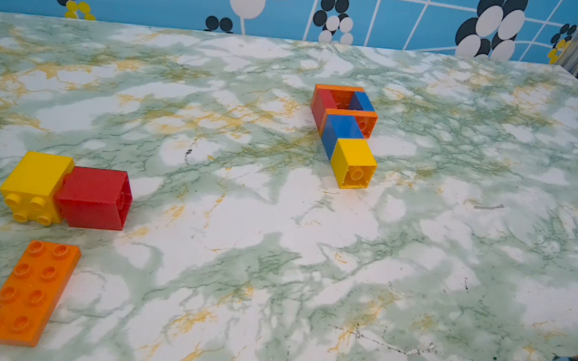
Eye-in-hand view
<question>Depth of the red brick at (95,197) from the viewer in mm? No need to be exact. Digits only.</question>
<answer>259</answer>
<question>From where this photo was taken, how far away is the orange flat brick at (27,293) in mm? No need to be exact. Digits only.</question>
<answer>223</answer>
<question>Along the optical axis, what's the offset from the spot at (243,195) to the spot at (3,18) in mm? No need to be exact. Digits only.</question>
<answer>123</answer>
<question>Work out which of the spot at (294,74) and the yellow brick at (35,186) is closer to the camera.</question>
<answer>yellow brick at (35,186)</answer>
<question>Tell me: the spot at (2,327) or the spot at (204,179), which is nearer the camera?</question>
<answer>spot at (2,327)</answer>
<question>Using depth, how far is the spot at (2,327) from the red brick at (95,197) in mm? No need to be exact. Digits only.</question>
<answer>92</answer>
<question>Does the spot at (450,248) sit beyond the 200 millimetres mark from the camera? (Y/N)</question>
<answer>Y.</answer>
